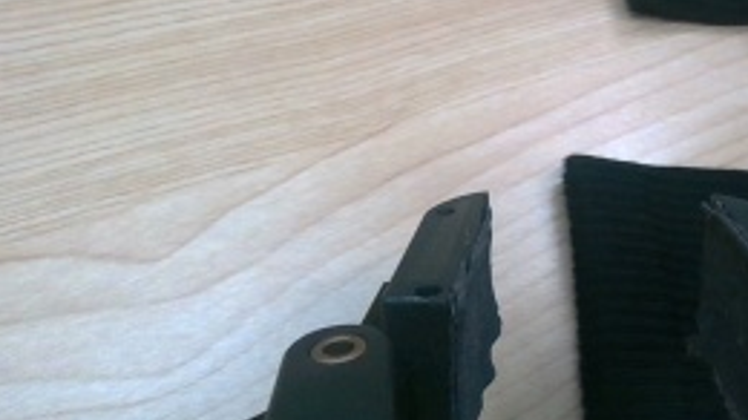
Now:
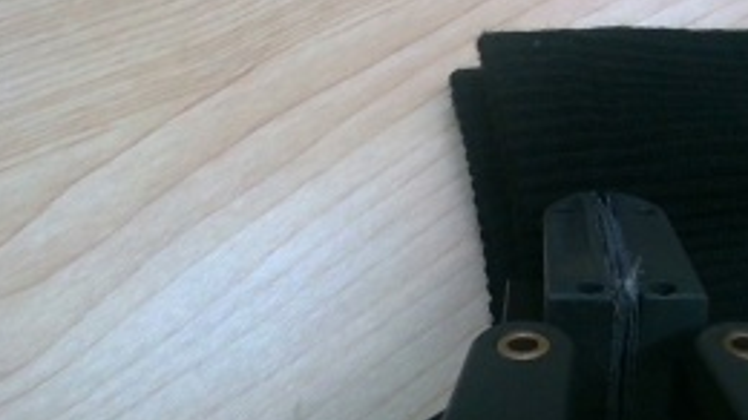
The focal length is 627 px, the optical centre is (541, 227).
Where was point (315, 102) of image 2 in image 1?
[444, 161]
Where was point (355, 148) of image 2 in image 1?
hidden
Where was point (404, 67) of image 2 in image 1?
[520, 140]
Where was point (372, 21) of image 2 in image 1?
[494, 97]
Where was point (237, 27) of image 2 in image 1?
[379, 88]
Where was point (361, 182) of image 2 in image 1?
hidden
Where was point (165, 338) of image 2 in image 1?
hidden
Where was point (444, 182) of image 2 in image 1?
[553, 243]
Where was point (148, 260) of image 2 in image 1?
[295, 282]
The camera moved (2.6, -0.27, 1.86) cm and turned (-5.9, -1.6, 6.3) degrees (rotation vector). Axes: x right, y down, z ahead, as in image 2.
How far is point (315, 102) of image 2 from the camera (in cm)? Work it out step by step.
Match in image 1: (444, 161)
Lens distortion: small
With the camera's turn undone = (444, 161) rotated by (5.9, 1.6, -6.3) degrees = (450, 106)
Disparity in x = 450 - 315 = 135 px
Pixels from centre = 450 - 541 = -91 px
Depth = (focal length * move right - pixels from centre * move ahead) / disparity = (627 * 2.6 - (-91) * 1.86) / 135 = (1630.2 - (-169.26)) / 135 = 1799.46 / 135 = 13.3 cm
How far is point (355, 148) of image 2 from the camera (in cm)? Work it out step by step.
Match in image 1: hidden, so can't triangulate
Depth ~ 12.9 cm
